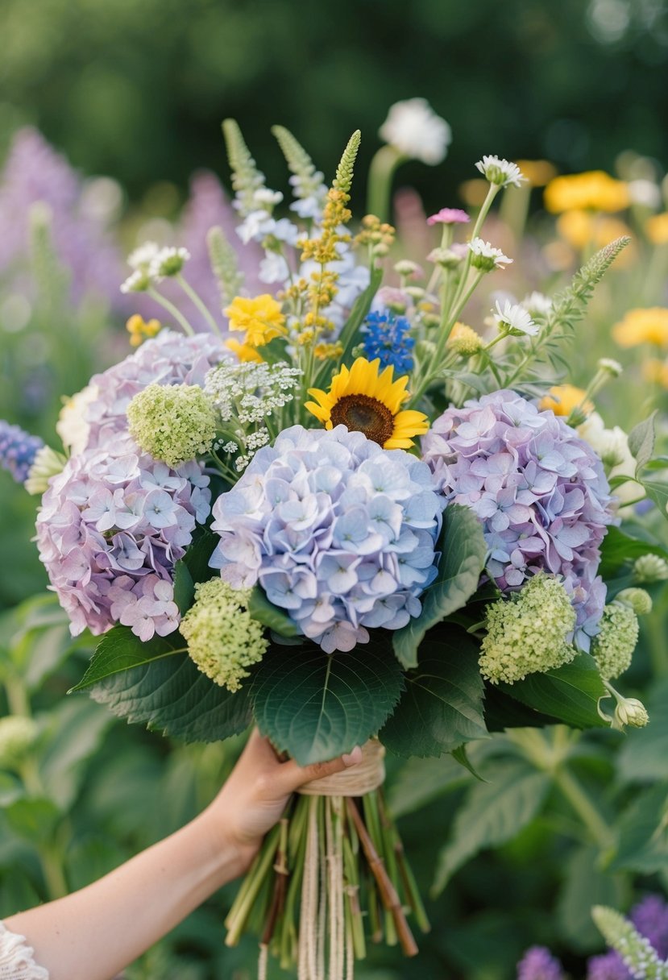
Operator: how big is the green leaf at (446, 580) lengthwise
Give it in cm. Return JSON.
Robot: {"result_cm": 11.3}
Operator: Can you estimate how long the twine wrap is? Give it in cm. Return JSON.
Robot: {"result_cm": 7.3}
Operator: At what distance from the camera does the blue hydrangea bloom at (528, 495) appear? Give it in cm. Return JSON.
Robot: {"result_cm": 99.4}
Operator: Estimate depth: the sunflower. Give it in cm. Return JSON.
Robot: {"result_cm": 106.0}
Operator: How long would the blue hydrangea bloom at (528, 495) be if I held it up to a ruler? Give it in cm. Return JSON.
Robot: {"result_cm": 17.5}
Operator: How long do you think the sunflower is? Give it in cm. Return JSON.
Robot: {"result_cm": 9.1}
